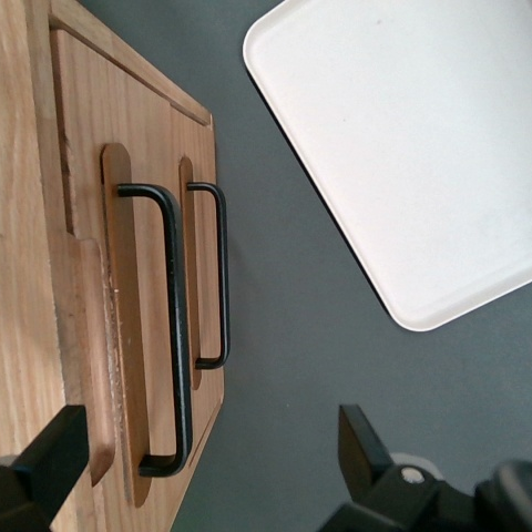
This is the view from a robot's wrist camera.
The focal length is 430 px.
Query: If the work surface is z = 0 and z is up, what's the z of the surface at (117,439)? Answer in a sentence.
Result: Its height is 0.296 m.
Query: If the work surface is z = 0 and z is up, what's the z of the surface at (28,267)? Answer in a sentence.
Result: It's 0.332 m up.
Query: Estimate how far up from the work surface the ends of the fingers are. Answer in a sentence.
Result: The drop is 0.349 m.
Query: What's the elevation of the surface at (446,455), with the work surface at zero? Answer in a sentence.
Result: Its height is 0.000 m.
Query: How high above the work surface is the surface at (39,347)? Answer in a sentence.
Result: Its height is 0.332 m.
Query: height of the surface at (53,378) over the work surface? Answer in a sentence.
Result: It's 0.332 m up.
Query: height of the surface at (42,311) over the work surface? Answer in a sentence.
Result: It's 0.332 m up.
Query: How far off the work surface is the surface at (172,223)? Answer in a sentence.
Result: Its height is 0.274 m.
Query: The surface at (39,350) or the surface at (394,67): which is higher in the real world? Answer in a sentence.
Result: It's the surface at (39,350).
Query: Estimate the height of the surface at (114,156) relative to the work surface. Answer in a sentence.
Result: Its height is 0.275 m.
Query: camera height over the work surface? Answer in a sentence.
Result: The camera is at 0.488 m.
